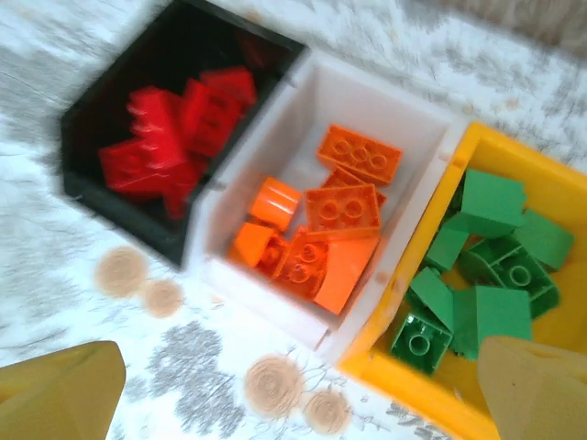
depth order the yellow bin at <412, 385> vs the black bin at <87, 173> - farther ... The black bin
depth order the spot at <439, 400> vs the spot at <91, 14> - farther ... The spot at <91, 14>
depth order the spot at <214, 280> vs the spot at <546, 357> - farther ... The spot at <214, 280>
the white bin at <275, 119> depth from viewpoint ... 23.8cm
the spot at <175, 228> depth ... 25.4cm
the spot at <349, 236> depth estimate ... 25.0cm
